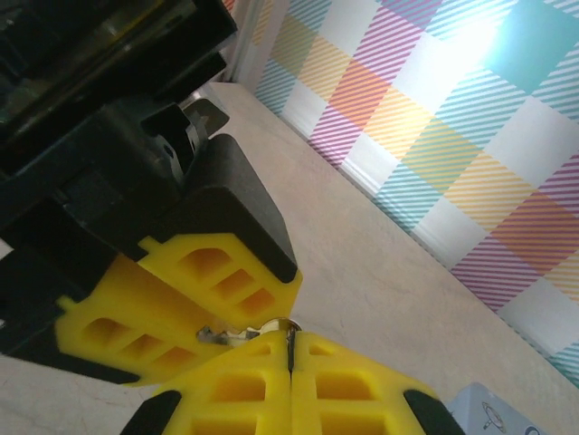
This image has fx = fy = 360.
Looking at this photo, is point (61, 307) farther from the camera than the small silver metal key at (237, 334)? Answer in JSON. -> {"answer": false}
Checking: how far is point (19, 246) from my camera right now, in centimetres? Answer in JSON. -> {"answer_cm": 6.7}
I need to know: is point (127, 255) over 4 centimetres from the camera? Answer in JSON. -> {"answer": true}
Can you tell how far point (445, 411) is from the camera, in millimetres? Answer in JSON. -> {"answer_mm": 58}
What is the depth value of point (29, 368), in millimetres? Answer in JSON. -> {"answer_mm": 242}
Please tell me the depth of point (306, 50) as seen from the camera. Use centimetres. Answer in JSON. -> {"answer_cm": 66.1}
